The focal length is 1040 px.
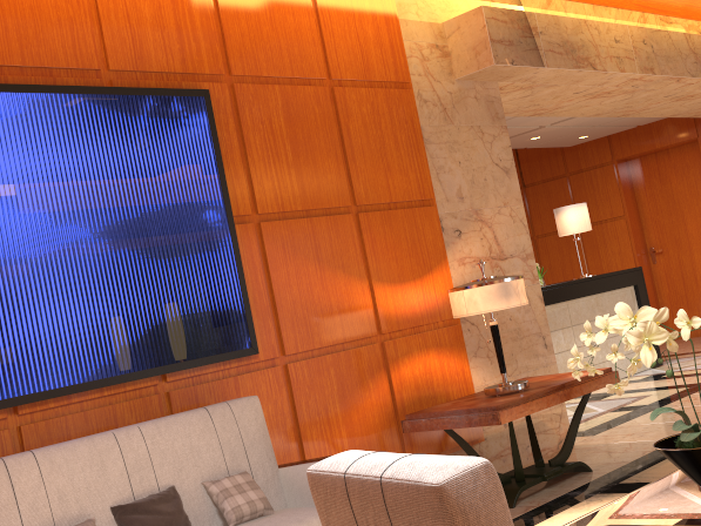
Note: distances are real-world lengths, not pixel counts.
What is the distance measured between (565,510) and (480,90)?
328 cm

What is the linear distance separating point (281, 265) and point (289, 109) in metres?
0.95

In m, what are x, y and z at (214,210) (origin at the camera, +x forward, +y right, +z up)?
(5.51, -0.72, 0.28)

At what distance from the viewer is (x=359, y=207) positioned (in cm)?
642

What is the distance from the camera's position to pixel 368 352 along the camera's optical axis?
621 centimetres

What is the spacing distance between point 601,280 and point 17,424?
7.77 meters

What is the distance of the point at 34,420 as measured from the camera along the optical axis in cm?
468

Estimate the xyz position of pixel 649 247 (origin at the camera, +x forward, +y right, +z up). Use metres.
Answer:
(14.99, 4.33, 0.23)

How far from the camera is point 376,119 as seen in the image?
21.8 feet

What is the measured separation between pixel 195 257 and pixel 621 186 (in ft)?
34.8

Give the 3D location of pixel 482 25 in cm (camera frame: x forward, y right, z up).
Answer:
(717, 91, 165)

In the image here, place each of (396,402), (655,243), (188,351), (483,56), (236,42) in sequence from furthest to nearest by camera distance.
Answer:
(655,243) → (483,56) → (396,402) → (236,42) → (188,351)

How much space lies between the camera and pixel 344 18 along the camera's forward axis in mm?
6591

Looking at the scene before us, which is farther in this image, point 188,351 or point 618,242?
point 618,242

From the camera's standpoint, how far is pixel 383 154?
21.7ft

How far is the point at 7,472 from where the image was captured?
426cm

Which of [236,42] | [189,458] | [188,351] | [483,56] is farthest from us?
[483,56]

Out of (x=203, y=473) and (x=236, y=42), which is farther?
(x=236, y=42)

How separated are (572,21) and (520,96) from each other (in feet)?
2.68

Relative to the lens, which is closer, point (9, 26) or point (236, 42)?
point (9, 26)

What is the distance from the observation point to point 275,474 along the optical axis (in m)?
5.15

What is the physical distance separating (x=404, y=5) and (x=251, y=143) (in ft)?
6.31

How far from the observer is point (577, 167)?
1528 centimetres
